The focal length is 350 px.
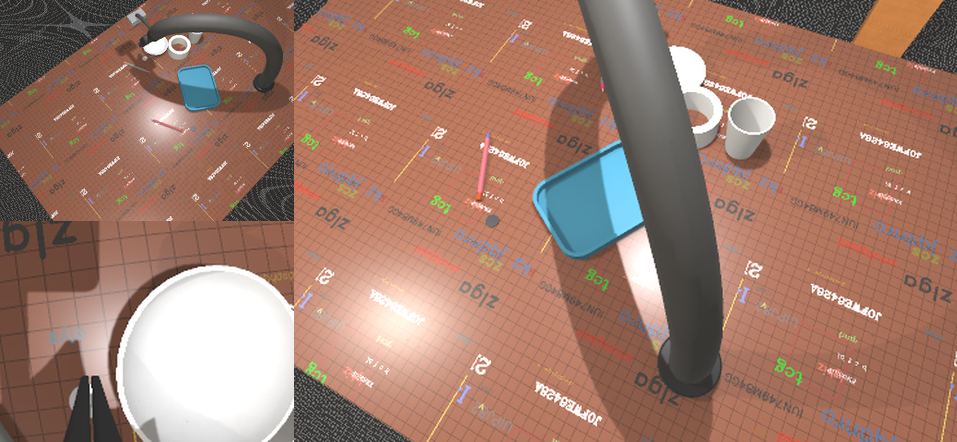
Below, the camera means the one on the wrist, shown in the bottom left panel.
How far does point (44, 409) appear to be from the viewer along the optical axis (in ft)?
0.695

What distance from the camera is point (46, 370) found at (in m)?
0.211

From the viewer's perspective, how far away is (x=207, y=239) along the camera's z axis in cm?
22.4

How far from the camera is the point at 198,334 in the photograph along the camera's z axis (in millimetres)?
222

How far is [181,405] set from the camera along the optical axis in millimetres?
222

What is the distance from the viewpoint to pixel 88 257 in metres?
0.212

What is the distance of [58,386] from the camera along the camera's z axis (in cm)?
21.3
